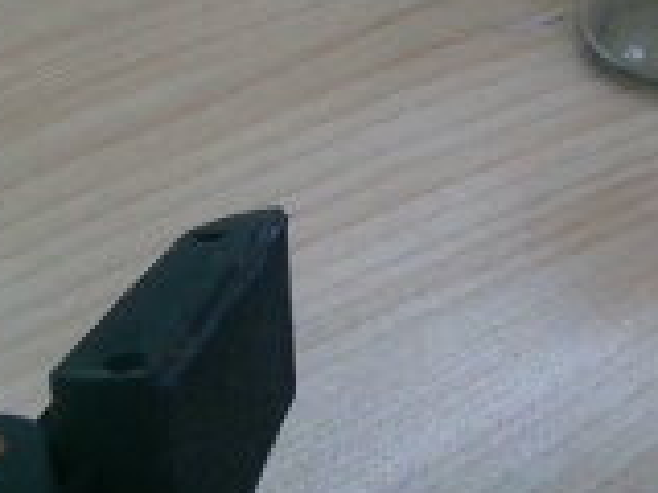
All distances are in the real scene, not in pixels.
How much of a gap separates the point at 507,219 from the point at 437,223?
0.044 ft

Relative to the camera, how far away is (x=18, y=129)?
7.45 inches

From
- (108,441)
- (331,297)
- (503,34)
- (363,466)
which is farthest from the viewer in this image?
(503,34)

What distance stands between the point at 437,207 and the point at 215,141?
0.047 m

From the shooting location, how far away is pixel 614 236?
0.536 ft

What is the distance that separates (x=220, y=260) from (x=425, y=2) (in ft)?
0.466

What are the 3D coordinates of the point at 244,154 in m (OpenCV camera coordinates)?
(-0.016, -0.019, 0.182)

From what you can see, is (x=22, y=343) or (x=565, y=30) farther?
(x=565, y=30)

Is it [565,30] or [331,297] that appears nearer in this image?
[331,297]

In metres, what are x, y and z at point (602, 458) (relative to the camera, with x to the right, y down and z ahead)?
(0.043, 0.033, 0.135)

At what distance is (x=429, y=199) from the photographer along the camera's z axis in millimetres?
171

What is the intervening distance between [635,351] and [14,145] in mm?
125

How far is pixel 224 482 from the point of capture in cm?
8.1

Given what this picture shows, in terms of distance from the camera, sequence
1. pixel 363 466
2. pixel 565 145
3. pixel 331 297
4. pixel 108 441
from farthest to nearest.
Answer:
pixel 565 145
pixel 331 297
pixel 363 466
pixel 108 441

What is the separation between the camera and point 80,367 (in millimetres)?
70

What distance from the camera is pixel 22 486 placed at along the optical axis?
6.4 centimetres

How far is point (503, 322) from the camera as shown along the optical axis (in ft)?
0.499

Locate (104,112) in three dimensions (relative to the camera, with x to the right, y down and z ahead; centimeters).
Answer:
(-4.5, -2.8, 19.1)

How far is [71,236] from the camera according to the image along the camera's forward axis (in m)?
0.170

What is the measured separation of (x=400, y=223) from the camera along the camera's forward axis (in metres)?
0.168

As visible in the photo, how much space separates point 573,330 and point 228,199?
2.73 inches

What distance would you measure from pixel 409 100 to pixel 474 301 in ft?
0.179
